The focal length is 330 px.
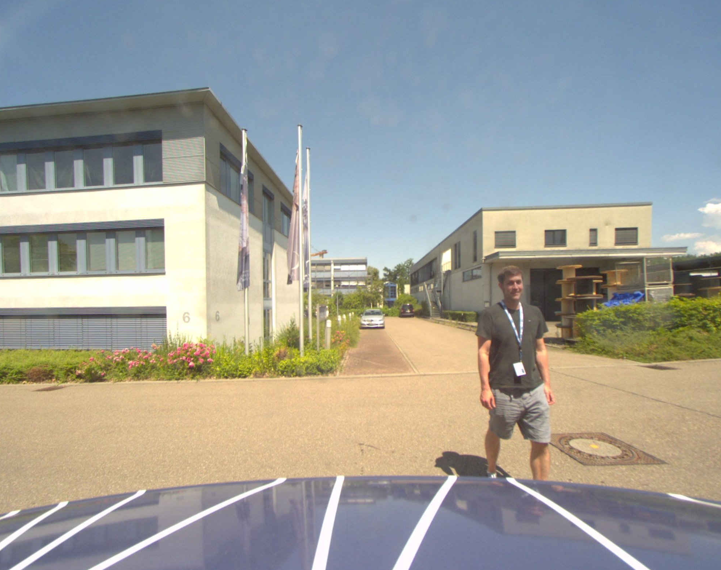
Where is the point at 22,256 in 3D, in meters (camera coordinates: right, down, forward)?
(-13.35, -1.10, 12.31)

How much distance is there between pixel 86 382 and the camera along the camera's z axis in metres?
7.65

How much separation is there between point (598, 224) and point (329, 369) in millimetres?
27814

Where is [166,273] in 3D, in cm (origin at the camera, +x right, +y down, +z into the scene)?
(-711, -38, 1168)

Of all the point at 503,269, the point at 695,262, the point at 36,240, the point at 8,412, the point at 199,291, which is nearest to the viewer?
the point at 8,412

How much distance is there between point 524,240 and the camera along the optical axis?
1076 inches

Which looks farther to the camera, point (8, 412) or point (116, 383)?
point (116, 383)

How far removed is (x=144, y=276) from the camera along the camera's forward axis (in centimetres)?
1175

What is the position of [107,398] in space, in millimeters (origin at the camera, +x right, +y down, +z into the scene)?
(-5626, 2496, 6793)

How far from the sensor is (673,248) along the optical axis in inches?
949

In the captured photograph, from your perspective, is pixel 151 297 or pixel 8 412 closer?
pixel 8 412

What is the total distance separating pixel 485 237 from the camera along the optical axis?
1080 inches

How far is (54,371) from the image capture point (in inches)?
313

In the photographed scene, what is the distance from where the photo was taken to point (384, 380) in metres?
7.71

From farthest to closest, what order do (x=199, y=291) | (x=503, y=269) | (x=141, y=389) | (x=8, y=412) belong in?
(x=503, y=269)
(x=199, y=291)
(x=141, y=389)
(x=8, y=412)

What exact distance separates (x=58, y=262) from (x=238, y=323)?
282 inches

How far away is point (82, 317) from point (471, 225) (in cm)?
2817

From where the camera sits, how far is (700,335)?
10447mm

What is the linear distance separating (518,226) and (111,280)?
27.0 meters

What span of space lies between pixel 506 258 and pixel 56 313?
997 inches

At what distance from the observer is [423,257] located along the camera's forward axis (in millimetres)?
55737

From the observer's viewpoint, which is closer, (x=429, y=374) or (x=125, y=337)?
(x=429, y=374)

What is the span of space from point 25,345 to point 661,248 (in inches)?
1437
